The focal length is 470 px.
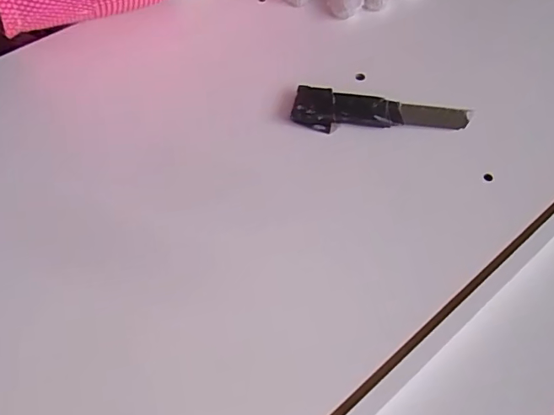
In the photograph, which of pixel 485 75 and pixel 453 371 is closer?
pixel 453 371

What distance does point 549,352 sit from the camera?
0.680 ft

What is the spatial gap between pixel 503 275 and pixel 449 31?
1.318 ft

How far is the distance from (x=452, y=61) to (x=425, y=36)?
0.058m

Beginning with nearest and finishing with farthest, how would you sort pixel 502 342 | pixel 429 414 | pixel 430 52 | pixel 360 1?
pixel 429 414 → pixel 502 342 → pixel 360 1 → pixel 430 52

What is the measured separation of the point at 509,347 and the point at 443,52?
0.387 metres

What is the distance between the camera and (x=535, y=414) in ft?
0.632

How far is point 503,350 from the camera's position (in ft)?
0.699

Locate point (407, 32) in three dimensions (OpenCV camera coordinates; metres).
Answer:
(0.157, -0.210, 0.556)

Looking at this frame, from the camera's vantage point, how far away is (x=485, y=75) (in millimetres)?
459

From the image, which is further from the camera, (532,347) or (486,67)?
(486,67)

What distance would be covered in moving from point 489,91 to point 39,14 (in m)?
0.380

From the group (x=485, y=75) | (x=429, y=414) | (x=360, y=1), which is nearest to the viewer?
(x=429, y=414)

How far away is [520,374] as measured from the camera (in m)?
0.204

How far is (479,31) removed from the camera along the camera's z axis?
49.6cm

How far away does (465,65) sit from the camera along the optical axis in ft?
1.585

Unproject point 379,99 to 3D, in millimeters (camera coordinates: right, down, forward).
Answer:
(58, -60, 261)

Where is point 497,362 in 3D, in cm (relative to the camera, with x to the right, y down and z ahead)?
(10.0, 7.0, 20.8)

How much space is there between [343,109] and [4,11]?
0.176 m

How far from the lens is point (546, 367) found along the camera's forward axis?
0.666 feet

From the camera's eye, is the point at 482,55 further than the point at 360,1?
Yes

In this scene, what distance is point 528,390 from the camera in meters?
0.199

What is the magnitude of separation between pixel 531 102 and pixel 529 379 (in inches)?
10.79
